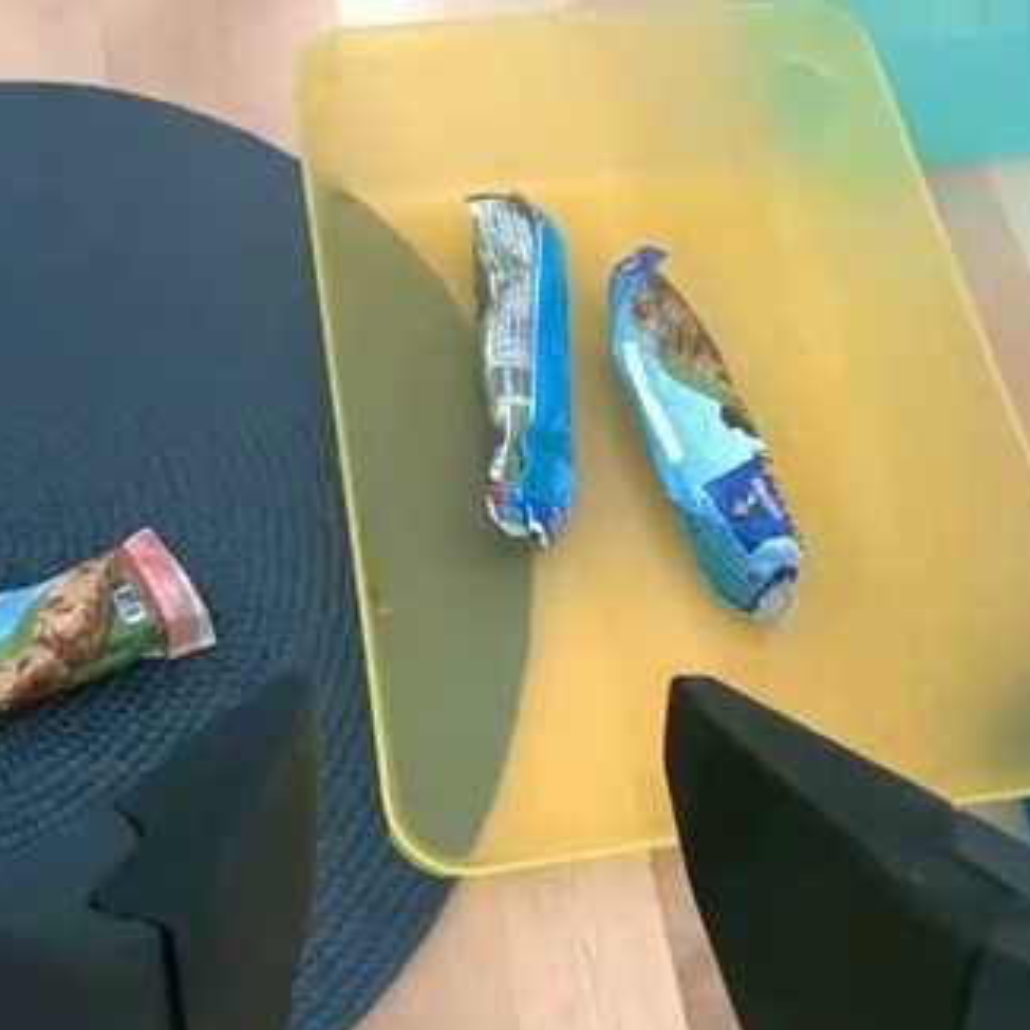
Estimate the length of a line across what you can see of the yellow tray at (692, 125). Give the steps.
Actual size ≈ 19.4 cm
Opposite edges: (343, 461), (997, 376)
Size in pixels = sqrt((997 - 343)^2 + (461 - 376)^2) = 660 px
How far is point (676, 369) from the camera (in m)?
0.329
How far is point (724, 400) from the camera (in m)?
0.324
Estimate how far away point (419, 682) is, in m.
0.312
